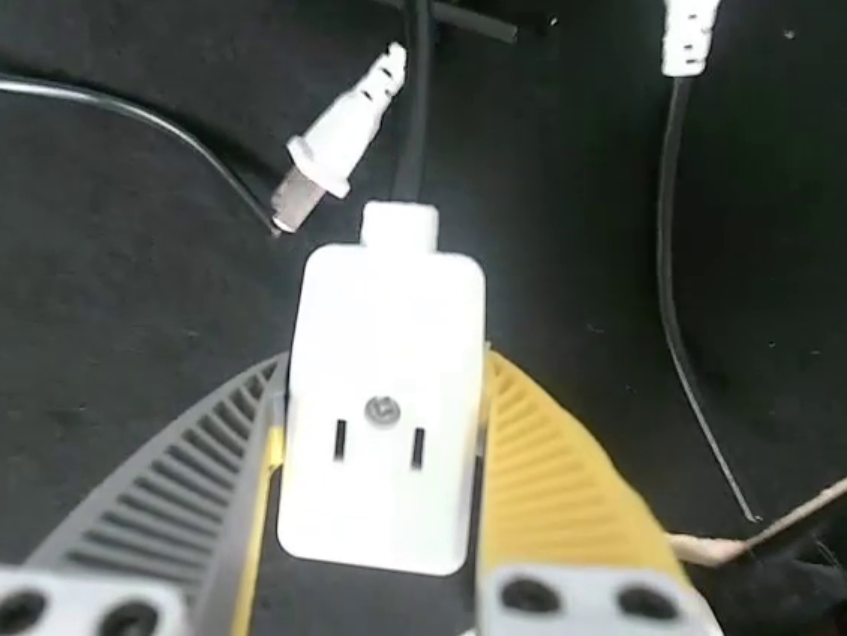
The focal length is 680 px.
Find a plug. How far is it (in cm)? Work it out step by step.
Pixel: (345, 141)
Edge pixels: (285, 231), (367, 69)
Apparent size = √((367 − 285)² + (231 − 69)²) = 182 px
True size ≈ 4.7 cm
Distance from the camera = focal length × true size ÷ apparent size = 680 × 4.7 ÷ 182 = 17.6 cm
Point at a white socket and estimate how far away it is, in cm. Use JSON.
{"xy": [380, 425], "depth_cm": 11.6}
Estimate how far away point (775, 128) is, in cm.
18.0
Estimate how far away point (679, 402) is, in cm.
21.3
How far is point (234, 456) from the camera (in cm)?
9.9
